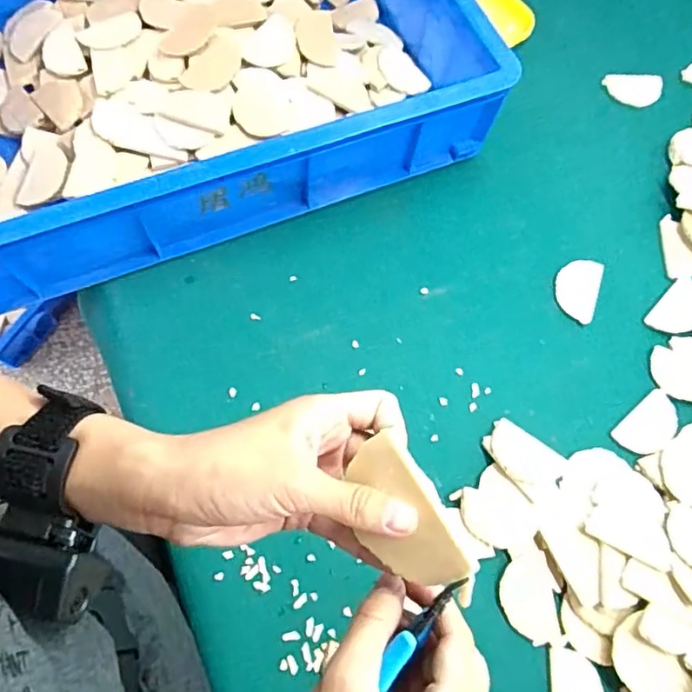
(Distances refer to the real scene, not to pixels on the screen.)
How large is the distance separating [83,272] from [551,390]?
0.475m

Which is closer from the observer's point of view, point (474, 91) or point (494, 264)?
point (474, 91)

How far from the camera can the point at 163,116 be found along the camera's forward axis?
56.4 centimetres

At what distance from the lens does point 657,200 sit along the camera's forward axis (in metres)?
0.630

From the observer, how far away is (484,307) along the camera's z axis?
581mm

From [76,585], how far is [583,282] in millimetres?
526

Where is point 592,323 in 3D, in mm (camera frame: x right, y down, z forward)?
(256, -23, 579)

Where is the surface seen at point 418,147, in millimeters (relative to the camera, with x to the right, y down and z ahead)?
(79, -215, 603)

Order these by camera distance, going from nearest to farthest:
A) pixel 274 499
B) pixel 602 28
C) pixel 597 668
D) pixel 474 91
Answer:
pixel 274 499
pixel 597 668
pixel 474 91
pixel 602 28

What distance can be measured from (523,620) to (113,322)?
47.1 centimetres

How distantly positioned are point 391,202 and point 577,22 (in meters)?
0.384

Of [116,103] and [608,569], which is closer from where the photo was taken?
[608,569]

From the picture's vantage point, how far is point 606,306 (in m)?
0.586

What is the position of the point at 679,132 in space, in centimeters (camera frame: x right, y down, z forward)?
(39.3, -25.2, 65.8)

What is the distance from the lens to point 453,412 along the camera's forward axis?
1.760 feet

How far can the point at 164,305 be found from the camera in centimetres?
56.7

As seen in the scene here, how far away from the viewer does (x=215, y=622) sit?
45.4 cm

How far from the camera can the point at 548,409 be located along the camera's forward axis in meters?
0.542

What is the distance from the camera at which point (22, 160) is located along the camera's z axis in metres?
0.587

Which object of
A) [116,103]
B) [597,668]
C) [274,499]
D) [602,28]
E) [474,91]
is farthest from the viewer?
[602,28]

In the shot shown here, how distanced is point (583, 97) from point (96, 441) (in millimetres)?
688

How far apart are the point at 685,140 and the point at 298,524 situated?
2.139 ft

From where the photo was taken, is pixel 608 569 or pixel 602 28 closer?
pixel 608 569
